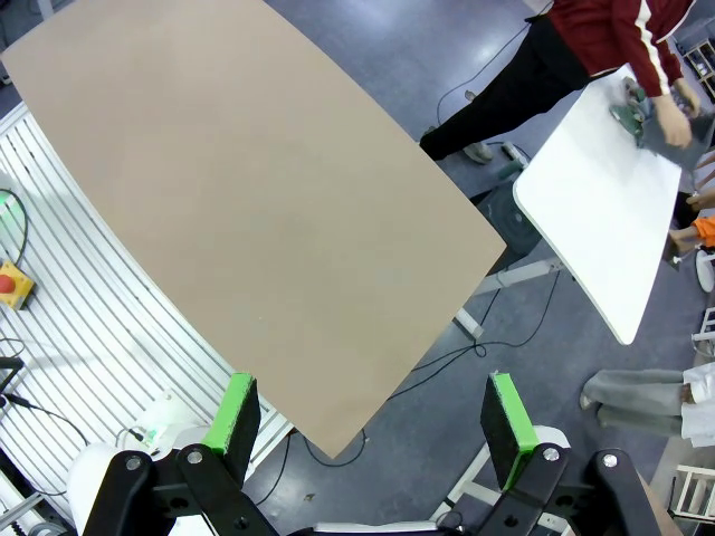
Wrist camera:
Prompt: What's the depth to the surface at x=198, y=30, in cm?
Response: 75.0 centimeters

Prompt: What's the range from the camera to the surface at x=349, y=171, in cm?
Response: 79.6 centimeters

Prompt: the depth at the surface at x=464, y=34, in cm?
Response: 228.8 centimeters

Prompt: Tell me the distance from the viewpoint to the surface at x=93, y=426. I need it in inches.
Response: 26.0 inches

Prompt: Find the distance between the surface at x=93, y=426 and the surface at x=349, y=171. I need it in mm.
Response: 749 millimeters

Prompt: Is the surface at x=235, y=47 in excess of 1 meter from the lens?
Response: no

